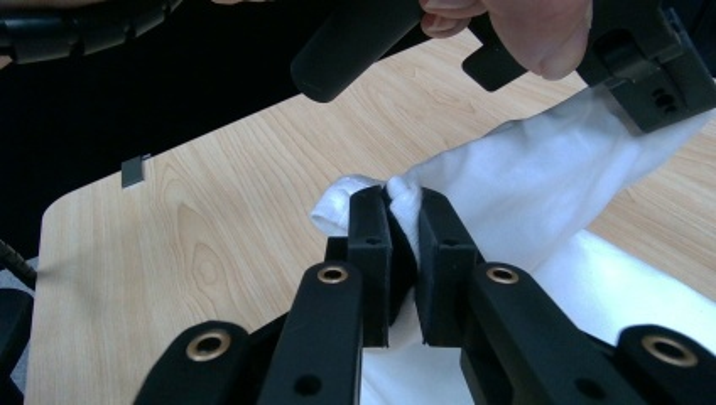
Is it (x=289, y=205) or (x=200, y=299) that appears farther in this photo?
(x=289, y=205)

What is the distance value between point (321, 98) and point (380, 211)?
78 mm

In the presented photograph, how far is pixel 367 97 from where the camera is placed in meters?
0.409

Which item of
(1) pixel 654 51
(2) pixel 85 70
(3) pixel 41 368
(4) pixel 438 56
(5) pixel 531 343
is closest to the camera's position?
(5) pixel 531 343

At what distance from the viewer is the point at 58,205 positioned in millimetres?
355

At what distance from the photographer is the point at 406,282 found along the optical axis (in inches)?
3.60

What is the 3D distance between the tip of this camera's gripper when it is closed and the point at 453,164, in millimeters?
29

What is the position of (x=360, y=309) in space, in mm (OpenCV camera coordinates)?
(1, 18, 63)

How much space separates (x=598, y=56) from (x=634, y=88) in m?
0.034

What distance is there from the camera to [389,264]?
7.7 cm

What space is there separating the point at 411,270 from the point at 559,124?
82 millimetres

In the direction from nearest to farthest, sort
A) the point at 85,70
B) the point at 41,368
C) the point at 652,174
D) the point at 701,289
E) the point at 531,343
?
the point at 531,343 → the point at 701,289 → the point at 41,368 → the point at 652,174 → the point at 85,70

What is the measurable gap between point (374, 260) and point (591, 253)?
0.206 metres

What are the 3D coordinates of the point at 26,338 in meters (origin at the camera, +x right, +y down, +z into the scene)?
(-0.249, 0.102, 0.274)

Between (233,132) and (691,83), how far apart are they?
1.226ft

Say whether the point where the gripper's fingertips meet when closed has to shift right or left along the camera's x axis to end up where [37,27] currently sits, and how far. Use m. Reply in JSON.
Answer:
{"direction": "left", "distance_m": 0.079}

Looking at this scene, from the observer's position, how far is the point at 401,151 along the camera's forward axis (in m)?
0.336

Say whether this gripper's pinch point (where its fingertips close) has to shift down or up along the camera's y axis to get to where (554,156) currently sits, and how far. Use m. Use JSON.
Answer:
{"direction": "up", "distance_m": 0.022}

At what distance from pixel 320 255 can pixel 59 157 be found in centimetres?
90.8

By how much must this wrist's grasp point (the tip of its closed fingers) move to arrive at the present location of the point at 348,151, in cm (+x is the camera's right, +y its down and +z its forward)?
(-1.7, -5.5, 23.5)

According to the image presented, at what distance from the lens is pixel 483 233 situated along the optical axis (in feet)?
0.363

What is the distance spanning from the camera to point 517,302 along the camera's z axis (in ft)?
0.206

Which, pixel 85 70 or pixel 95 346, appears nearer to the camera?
pixel 95 346

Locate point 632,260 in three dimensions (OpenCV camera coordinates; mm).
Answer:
(165, 35, 218)

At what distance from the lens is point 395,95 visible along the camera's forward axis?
0.403 metres

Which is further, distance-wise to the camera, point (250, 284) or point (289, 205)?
point (289, 205)

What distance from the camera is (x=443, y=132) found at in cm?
34.6
